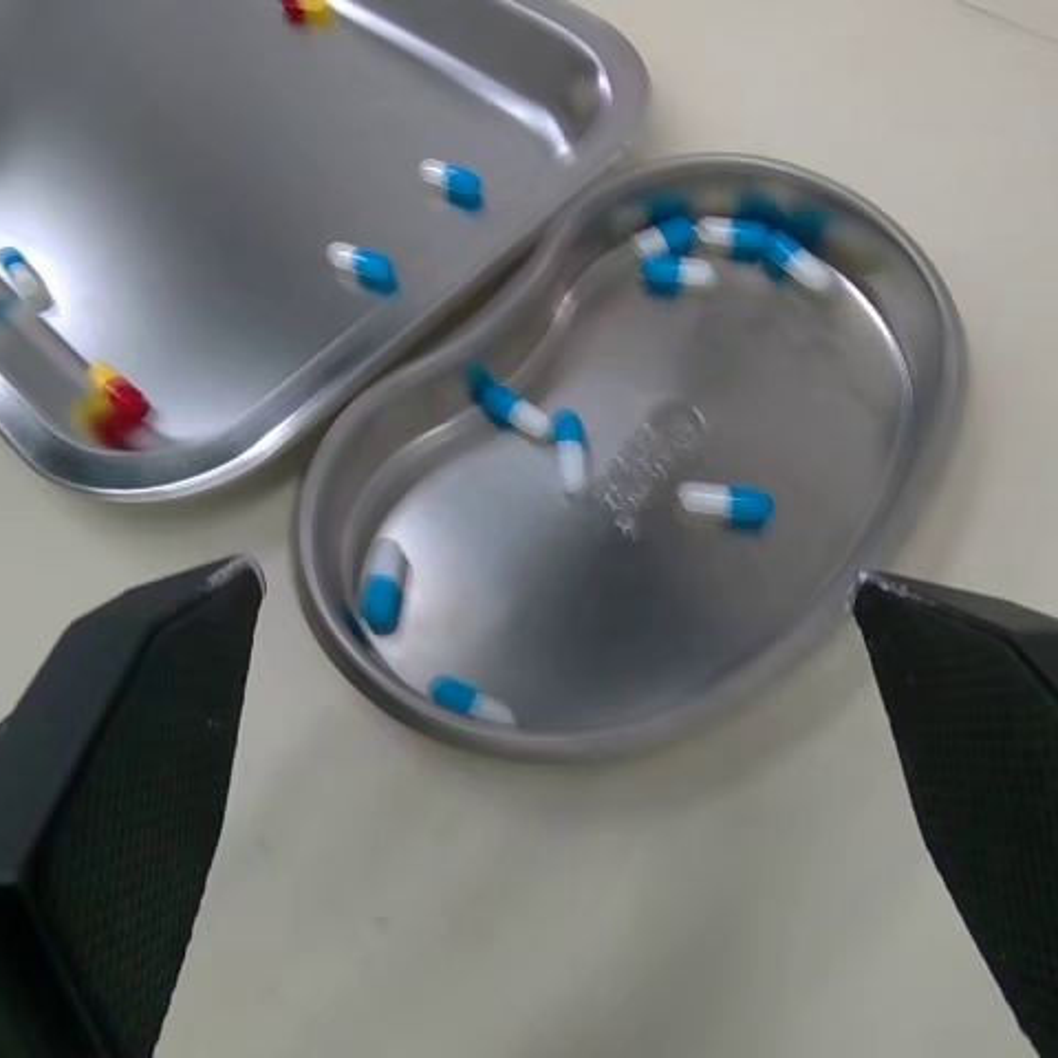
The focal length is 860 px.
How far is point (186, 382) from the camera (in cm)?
24.5
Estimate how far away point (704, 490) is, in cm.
21.3
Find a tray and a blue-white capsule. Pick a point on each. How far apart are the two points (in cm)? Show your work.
Tray: at (622, 618), depth ≈ 20.0 cm
Blue-white capsule: at (452, 693), depth ≈ 18.5 cm
Gap in the image plane ≈ 4.1 cm
Depth gap = 20.0 − 18.5 = 1.5 cm
Distance = √(gap in the image plane² + depth gap²) = √(4.1² + 1.5²) = 4.4 cm
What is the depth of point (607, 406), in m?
0.23
